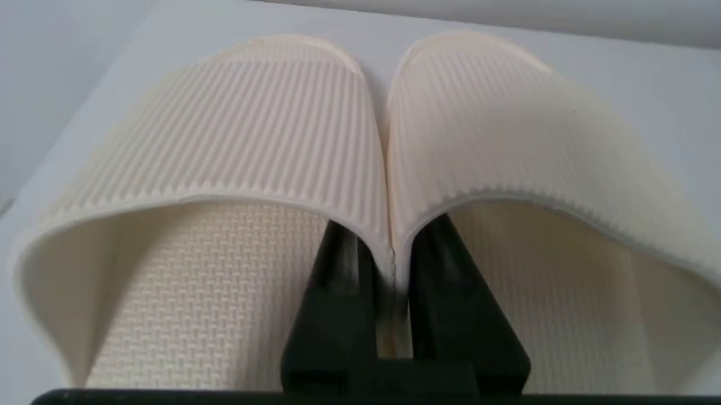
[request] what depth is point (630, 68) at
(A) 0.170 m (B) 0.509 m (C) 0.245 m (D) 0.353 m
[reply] C
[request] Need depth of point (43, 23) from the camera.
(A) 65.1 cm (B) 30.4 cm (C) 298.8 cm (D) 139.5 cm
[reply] B
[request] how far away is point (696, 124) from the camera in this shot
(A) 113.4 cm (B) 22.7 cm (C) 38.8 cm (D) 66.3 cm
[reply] B
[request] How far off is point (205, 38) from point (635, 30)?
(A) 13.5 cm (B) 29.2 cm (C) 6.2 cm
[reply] B
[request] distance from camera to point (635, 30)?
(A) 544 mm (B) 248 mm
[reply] B
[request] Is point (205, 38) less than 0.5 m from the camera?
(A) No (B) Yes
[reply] B
